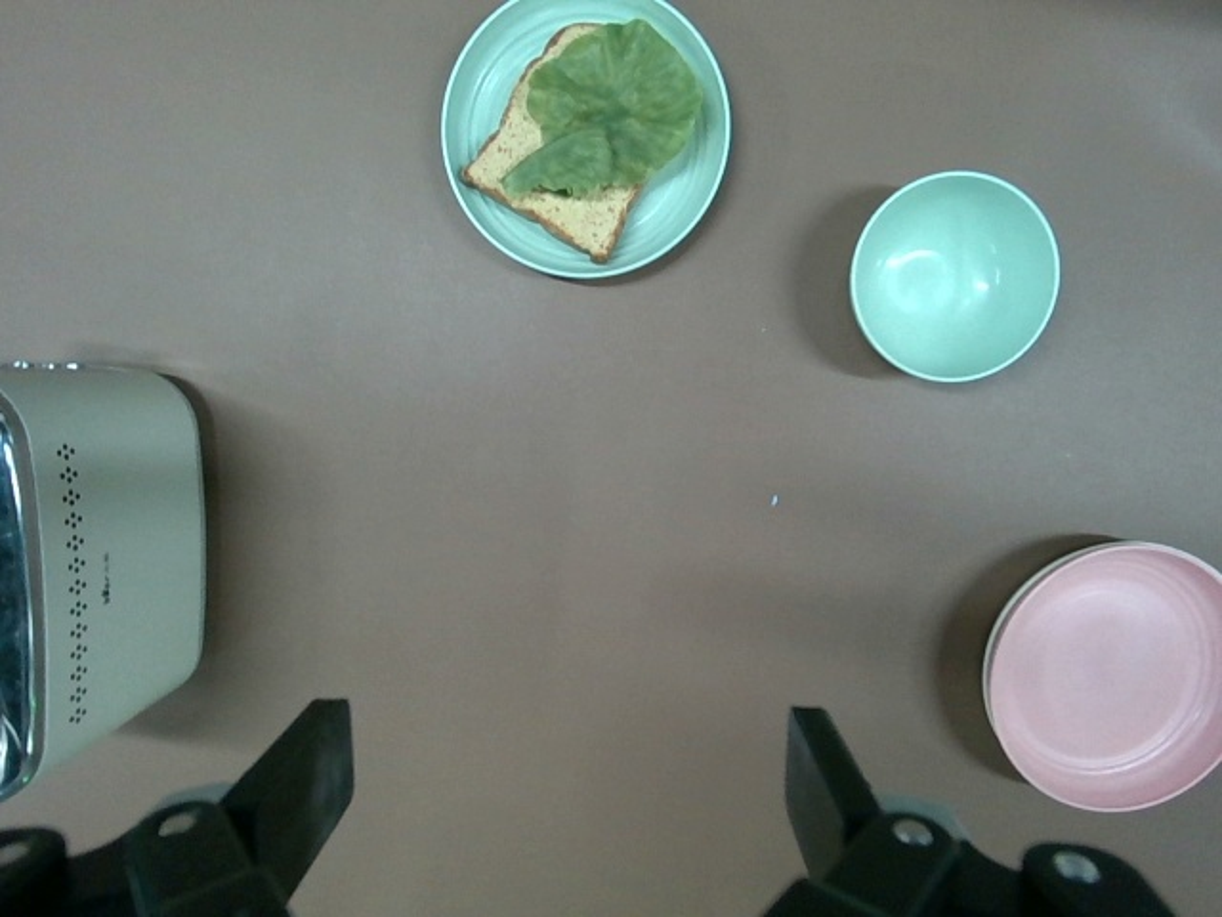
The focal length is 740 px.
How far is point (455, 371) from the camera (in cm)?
55.1
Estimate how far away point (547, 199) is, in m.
0.508
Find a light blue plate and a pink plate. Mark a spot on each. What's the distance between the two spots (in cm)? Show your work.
Light blue plate: pixel (516, 33), depth ≈ 51.3 cm
Pink plate: pixel (1104, 648), depth ≈ 53.8 cm
Gap across the image ≈ 61.1 cm
Depth gap = 53.8 - 51.3 = 2.5 cm
Total distance = √(gap across the image² + depth gap²) = √(61.1² + 2.5²) = 61.2 cm
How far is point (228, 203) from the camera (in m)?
0.543
